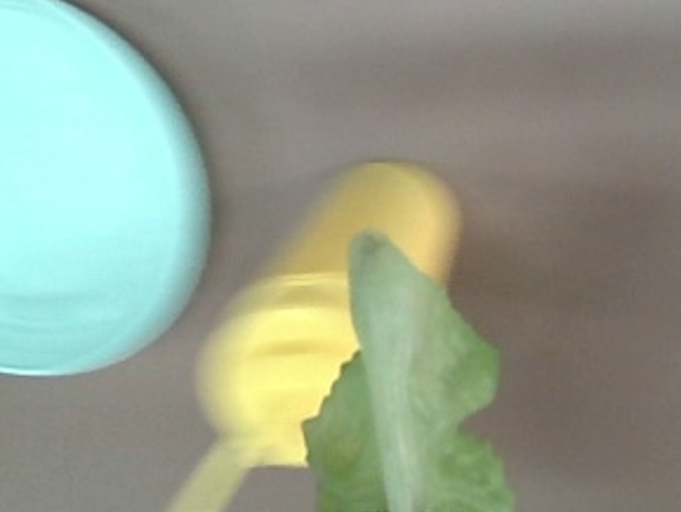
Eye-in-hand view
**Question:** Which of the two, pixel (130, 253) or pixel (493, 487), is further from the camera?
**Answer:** pixel (130, 253)

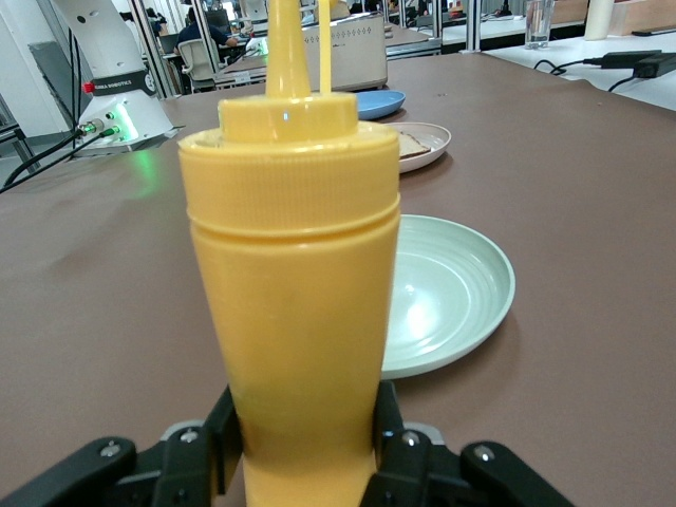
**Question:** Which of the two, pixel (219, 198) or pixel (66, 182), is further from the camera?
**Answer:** pixel (66, 182)

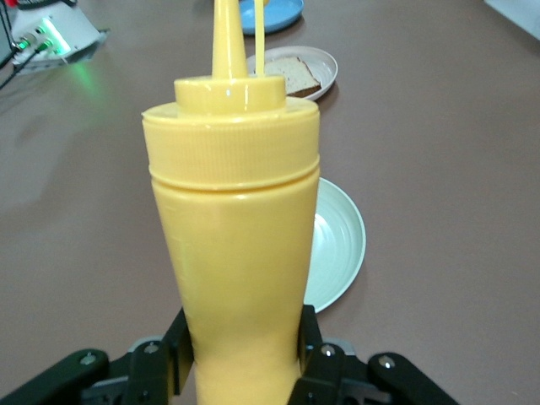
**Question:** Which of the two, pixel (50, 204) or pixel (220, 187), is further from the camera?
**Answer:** pixel (50, 204)

